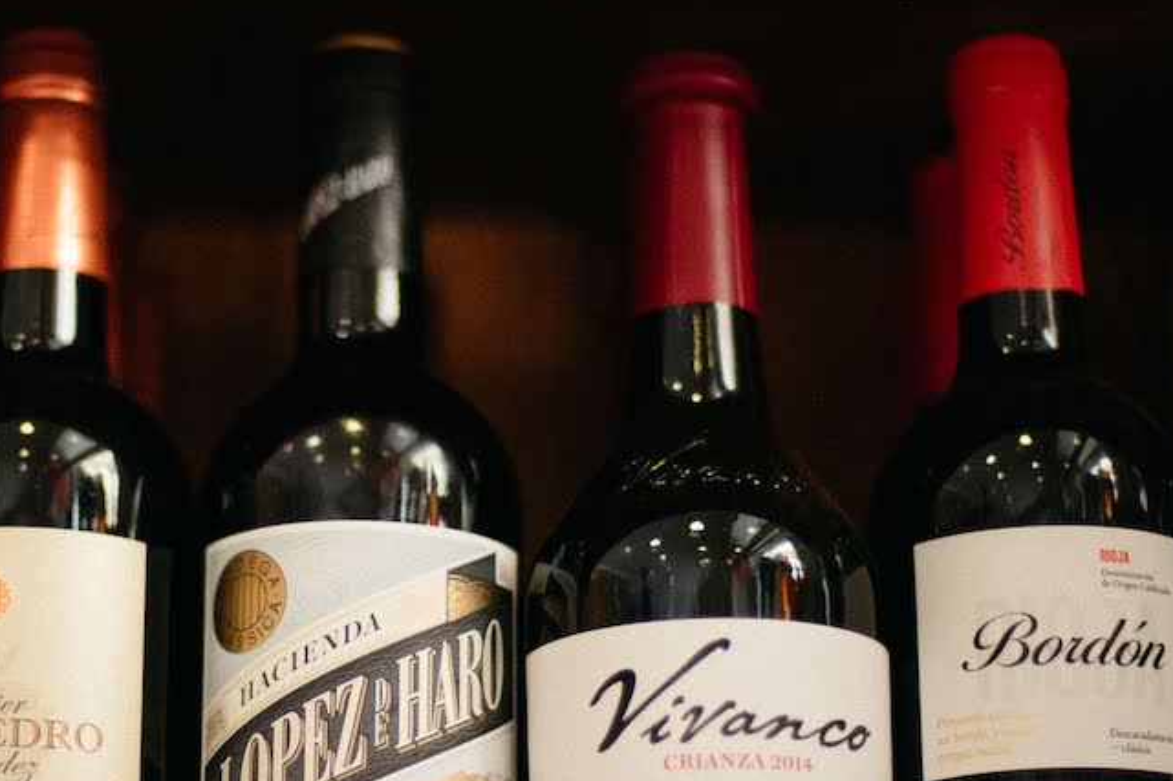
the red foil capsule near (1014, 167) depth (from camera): 90.5cm
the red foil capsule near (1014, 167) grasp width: 2.5cm
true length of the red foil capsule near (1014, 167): 5.9cm
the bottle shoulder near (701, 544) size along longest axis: 7.0cm
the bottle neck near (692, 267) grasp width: 2.7cm
